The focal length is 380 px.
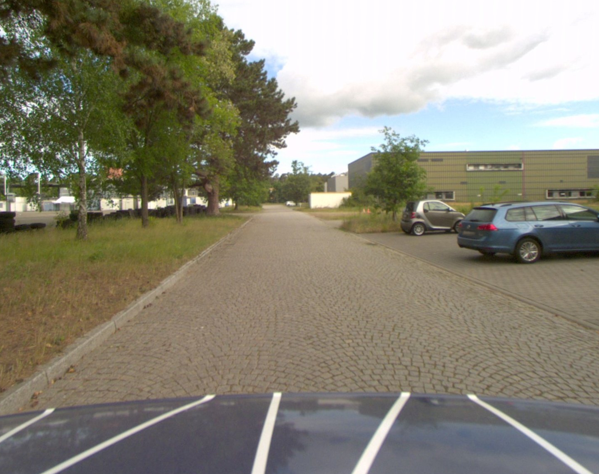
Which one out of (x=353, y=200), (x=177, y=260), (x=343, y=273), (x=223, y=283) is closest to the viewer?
(x=223, y=283)

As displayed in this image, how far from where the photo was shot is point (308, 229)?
22069 millimetres

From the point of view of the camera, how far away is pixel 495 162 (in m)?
73.0

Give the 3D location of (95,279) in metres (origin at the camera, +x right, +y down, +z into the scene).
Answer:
(-3.85, 0.79, 7.03)

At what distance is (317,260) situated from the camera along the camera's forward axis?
1066 centimetres

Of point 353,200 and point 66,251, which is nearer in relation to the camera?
point 66,251

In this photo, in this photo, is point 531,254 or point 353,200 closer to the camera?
point 531,254

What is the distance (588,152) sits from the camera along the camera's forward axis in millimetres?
74154

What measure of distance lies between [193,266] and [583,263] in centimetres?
982

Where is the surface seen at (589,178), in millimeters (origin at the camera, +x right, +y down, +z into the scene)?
(55034, -11358, 74761)

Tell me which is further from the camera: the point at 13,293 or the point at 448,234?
the point at 448,234

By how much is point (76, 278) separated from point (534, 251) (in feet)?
33.0

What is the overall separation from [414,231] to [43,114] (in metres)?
15.2

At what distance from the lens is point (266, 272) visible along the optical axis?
9147 mm

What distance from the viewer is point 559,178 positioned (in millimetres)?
74359

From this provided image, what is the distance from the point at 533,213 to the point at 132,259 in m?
9.64

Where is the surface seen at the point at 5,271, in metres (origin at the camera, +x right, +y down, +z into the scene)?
(-5.54, 0.63, 6.92)

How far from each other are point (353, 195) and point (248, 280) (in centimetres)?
5173

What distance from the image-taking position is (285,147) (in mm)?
34172

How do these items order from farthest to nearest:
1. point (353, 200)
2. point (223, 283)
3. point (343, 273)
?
point (353, 200) → point (343, 273) → point (223, 283)

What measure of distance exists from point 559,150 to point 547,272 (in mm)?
80077

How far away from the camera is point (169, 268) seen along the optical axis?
877 centimetres

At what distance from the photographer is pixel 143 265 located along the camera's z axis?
830 centimetres
